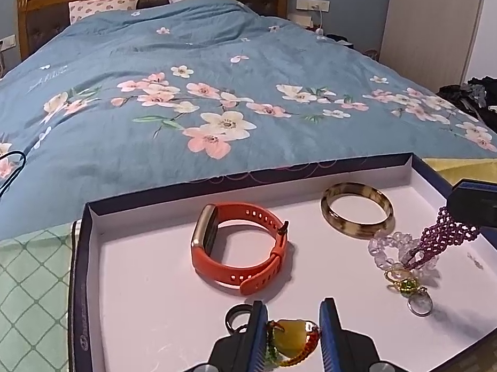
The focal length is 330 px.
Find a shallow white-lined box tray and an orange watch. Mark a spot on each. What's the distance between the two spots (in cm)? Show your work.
Shallow white-lined box tray: at (147, 319), depth ≈ 18.2 cm
Orange watch: at (254, 278), depth ≈ 19.4 cm
Difference across the image ≈ 7.0 cm
Depth difference = 19.4 − 18.2 = 1.2 cm
Total distance = √(difference across the image² + depth difference²) = √(7.0² + 1.2²) = 7.1 cm
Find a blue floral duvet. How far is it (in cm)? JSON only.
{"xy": [197, 87], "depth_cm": 68.5}
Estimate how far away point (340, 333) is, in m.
0.102
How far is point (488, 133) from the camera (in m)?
0.726
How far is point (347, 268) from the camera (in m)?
0.230
